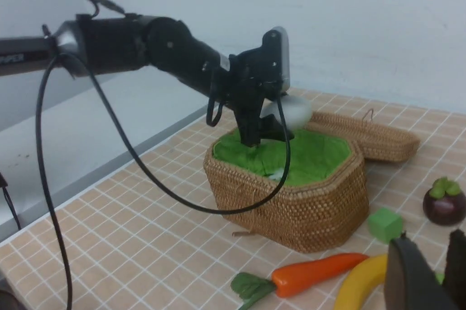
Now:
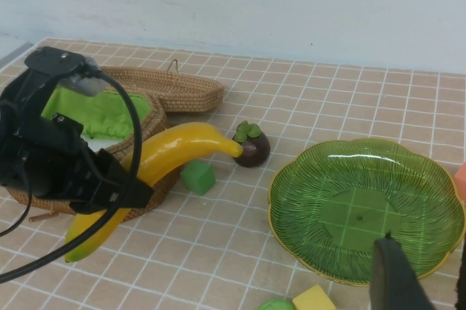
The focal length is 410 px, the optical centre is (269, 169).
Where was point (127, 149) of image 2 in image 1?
[326, 187]
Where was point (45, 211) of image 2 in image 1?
[245, 229]
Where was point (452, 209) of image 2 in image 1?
out of view
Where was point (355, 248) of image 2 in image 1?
out of view
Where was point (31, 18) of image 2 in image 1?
hidden
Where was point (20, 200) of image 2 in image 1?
[225, 216]
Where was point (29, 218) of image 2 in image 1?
[231, 233]
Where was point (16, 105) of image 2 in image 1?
moved
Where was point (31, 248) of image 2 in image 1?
[228, 259]
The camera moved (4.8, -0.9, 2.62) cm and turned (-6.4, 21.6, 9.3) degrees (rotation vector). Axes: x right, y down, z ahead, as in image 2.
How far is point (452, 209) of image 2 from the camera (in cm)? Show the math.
In image 1: out of view, so can't triangulate
Depth ≈ 52.1 cm
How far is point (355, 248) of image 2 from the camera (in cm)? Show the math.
In image 1: out of view, so can't triangulate
Depth ≈ 52.6 cm
